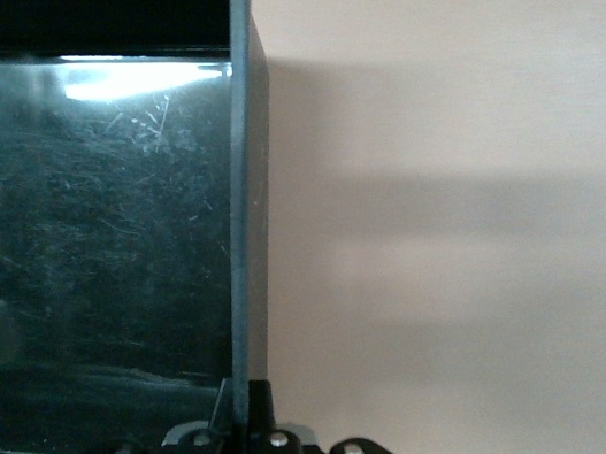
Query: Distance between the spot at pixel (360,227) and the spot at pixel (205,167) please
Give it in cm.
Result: The distance is about 8.4 cm.
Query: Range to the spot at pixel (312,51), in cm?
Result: It's about 21.7 cm away.
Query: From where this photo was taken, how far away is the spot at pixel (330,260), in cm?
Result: Depth: 23.5 cm.
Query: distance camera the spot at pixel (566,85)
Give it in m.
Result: It's roughly 0.220 m from the lens.
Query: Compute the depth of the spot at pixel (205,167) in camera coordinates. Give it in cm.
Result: 21.5 cm or so.
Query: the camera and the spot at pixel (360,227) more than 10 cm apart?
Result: yes
